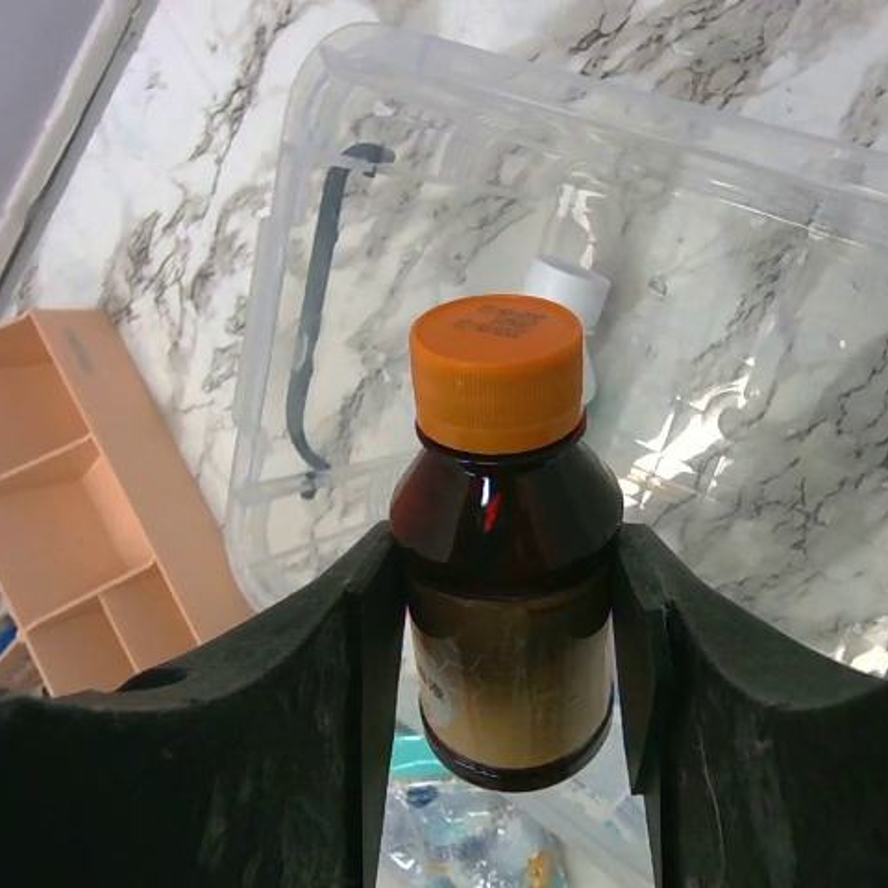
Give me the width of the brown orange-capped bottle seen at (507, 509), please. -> approximately 1.5 inches
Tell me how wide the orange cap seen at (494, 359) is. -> approximately 1.0 inches
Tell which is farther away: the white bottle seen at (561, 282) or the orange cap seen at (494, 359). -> the white bottle
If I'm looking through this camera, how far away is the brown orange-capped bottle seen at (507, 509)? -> approximately 4.7 inches
